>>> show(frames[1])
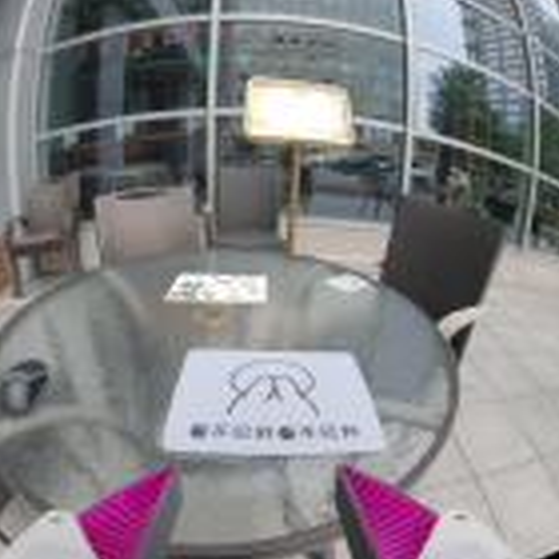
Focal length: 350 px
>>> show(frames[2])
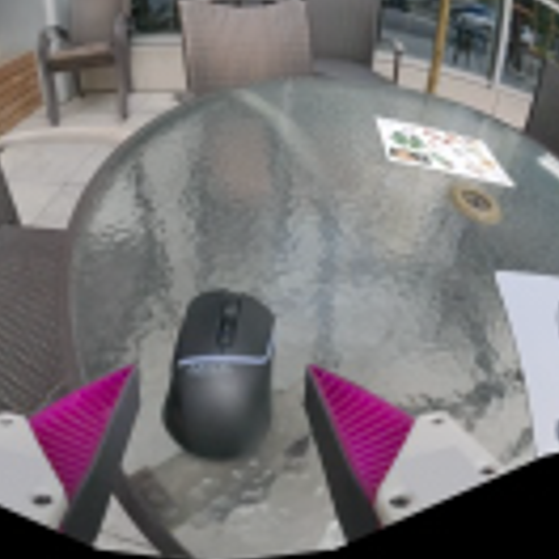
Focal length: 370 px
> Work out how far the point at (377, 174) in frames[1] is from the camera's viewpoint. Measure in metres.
The distance between the lens and the point at (377, 174) in frames[1] is 3.2 m.
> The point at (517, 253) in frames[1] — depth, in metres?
The depth of the point at (517, 253) in frames[1] is 3.4 m.
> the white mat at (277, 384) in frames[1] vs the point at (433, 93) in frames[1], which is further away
Depth comparison of the white mat at (277, 384) in frames[1] and the point at (433, 93) in frames[1]: the farther is the point at (433, 93) in frames[1].
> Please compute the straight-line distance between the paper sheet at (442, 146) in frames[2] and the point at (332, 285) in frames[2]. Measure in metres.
A string stretched from the paper sheet at (442, 146) in frames[2] to the point at (332, 285) in frames[2] would measure 0.4 m.
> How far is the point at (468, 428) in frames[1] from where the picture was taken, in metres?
The distance between the lens and the point at (468, 428) in frames[1] is 1.4 m.
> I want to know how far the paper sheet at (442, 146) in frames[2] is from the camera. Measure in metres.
The paper sheet at (442, 146) in frames[2] appears at a camera distance of 0.5 m.
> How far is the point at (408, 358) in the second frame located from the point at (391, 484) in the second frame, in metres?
The estimated distance from the point at (391, 484) in the second frame to the point at (408, 358) in the second frame is 0.2 m.
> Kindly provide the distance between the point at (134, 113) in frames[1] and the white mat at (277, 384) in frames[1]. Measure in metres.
The distance of the point at (134, 113) in frames[1] from the white mat at (277, 384) in frames[1] is about 3.2 m.
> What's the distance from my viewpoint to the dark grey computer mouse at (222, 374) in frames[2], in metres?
The distance between the lens and the dark grey computer mouse at (222, 374) in frames[2] is 0.2 m.
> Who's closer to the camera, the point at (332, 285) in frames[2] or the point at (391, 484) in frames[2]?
Looking at the point at (332, 285) in frames[2] and the point at (391, 484) in frames[2], the camera sits closer to the point at (391, 484) in frames[2].
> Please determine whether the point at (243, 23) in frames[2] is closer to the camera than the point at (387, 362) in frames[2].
no
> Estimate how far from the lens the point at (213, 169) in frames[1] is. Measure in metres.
From where the picture was taken, the point at (213, 169) in frames[1] is about 2.9 m away.
